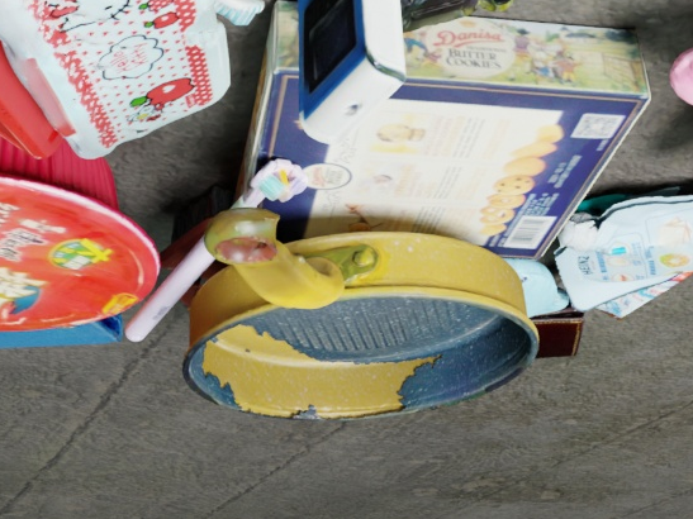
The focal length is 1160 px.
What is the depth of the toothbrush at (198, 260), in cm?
62.2
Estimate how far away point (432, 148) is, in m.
0.587
